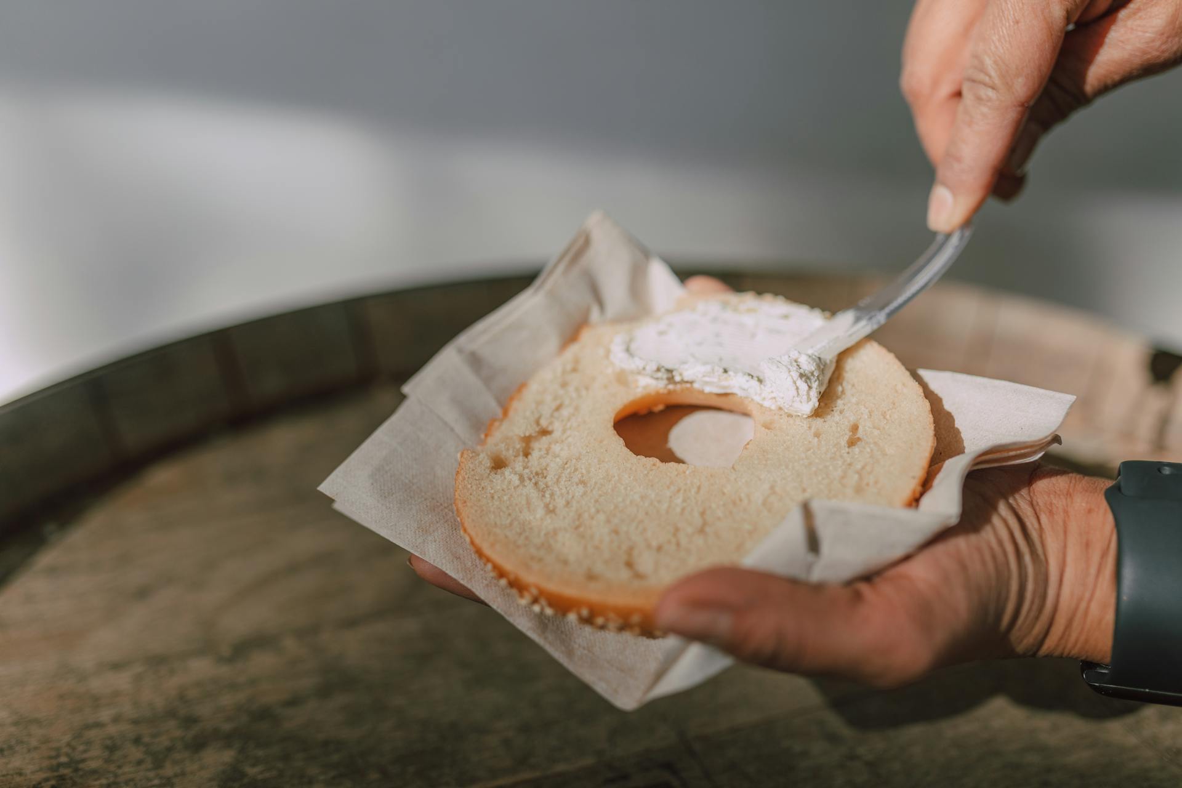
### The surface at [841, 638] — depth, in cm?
I'd say 15.2 cm.

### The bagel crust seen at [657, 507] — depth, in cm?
I'd say 18.5 cm.

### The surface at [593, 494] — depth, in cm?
I'd say 19.1 cm.

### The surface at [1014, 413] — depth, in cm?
I'd say 20.4 cm.

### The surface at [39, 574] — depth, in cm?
I'd say 25.5 cm.

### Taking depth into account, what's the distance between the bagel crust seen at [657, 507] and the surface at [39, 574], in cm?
They're about 20.2 cm apart.

